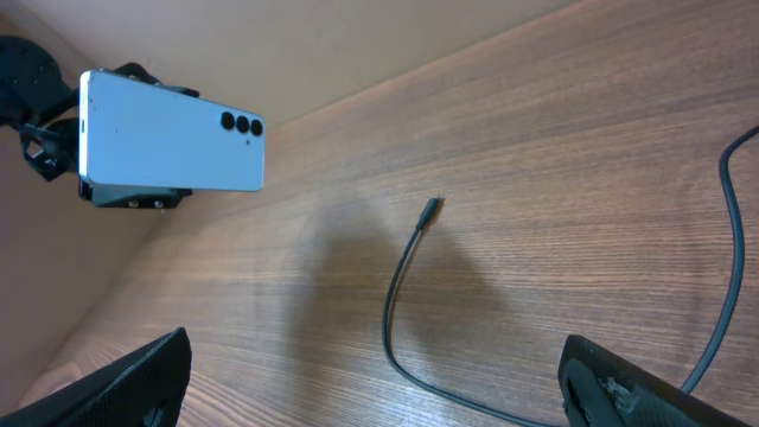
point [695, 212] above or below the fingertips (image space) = above
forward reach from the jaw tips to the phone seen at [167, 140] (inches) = 7
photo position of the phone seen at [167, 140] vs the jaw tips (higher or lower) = higher
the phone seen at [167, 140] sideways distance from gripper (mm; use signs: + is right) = -146
